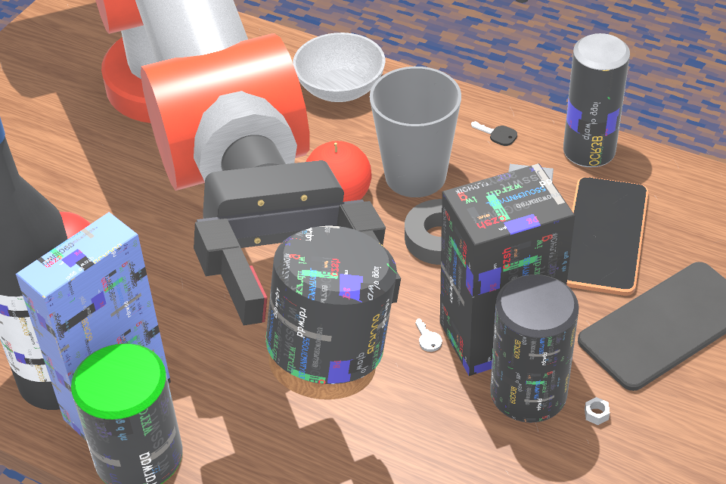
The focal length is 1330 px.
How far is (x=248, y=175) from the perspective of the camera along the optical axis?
3.297ft

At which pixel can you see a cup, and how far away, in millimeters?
(415, 145), 1257 millimeters

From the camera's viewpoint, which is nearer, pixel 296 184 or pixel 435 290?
pixel 296 184

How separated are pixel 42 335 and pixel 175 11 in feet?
0.953

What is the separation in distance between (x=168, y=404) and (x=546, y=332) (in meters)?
0.304

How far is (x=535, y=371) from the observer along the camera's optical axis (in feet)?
3.526

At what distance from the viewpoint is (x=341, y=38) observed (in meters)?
1.449

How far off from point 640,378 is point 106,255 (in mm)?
468

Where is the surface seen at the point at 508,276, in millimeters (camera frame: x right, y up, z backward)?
(119, -28, -1087)

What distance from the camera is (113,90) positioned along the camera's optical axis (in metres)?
1.399

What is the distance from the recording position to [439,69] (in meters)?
2.621

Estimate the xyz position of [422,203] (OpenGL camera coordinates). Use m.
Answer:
(0.057, 0.037, -1.288)

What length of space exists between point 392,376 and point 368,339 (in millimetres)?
277

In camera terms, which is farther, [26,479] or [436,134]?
[26,479]

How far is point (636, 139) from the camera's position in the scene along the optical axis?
4.491ft

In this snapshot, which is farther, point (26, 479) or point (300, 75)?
point (26, 479)

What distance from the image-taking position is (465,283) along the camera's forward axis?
1.097 m

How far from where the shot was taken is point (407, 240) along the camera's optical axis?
1.263 metres

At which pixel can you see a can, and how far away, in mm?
(595, 99), 1273 mm
